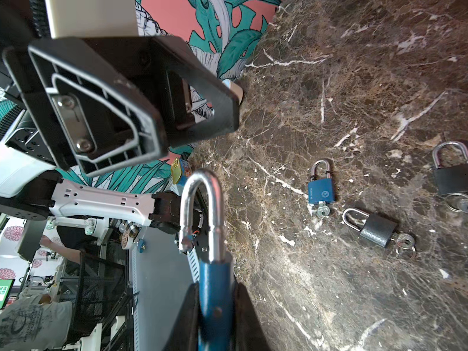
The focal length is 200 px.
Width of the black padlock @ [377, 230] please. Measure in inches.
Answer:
roughly 1.2 in
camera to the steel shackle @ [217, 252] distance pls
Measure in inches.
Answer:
I'd say 3.0 in.
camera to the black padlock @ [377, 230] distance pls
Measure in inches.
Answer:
Estimated at 9.7 in.
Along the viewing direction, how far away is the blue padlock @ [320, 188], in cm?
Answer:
31.3 cm.
